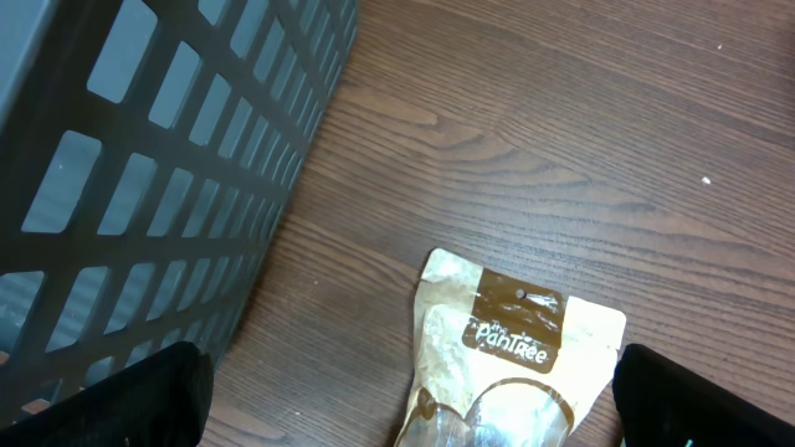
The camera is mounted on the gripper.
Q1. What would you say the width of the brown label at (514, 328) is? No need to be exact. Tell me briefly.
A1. About 69 mm, judging by the image.

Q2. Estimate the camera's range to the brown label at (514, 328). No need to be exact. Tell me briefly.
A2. Looks like 302 mm.

